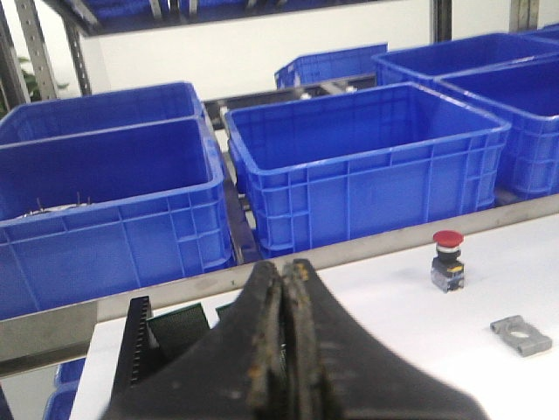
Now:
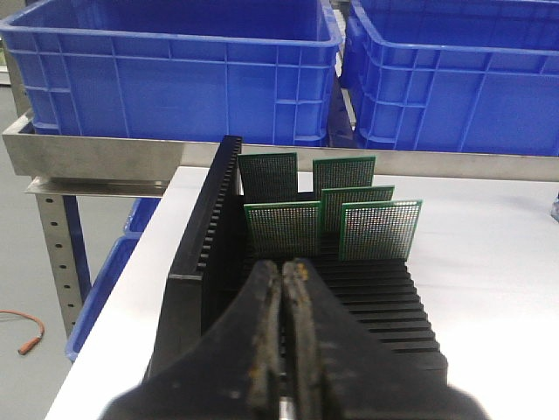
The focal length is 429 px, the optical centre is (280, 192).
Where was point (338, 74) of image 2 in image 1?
[234, 183]
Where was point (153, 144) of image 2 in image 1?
[65, 310]
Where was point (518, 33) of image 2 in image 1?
[373, 117]
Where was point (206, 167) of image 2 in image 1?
[124, 317]
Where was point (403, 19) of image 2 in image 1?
[277, 127]
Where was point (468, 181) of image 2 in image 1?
[363, 262]
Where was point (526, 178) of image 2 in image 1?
[409, 246]
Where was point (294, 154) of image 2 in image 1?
[199, 302]
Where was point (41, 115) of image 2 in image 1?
out of view
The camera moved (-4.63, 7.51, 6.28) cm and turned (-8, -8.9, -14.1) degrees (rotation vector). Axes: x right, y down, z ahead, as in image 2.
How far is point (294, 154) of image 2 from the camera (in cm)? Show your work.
Same point in image 1: (199, 302)
Lens distortion: small
Without the rotation = (199, 302) rotated by (8, 8.9, 14.1) degrees = (251, 225)
Parallax in y = 225 - 154 = 71 px
Pixels from centre = 225 - 192 = 33 px
Depth = (focal length * move down - pixels from centre * move ahead) / parallax = (429 * 7.51 - 33 * 6.28) / 71 = (3221.79 - 207.24) / 71 = 3014.55 / 71 = 42.5 cm
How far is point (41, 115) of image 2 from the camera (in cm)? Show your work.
Same point in image 1: out of view, so can't triangulate
Estimated depth ~ 57.2 cm
